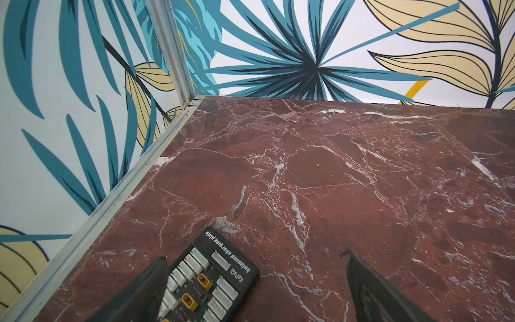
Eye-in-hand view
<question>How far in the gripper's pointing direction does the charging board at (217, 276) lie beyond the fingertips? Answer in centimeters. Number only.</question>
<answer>3.5</answer>
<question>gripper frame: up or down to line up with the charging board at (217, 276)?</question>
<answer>down</answer>
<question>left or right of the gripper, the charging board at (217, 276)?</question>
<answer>left</answer>
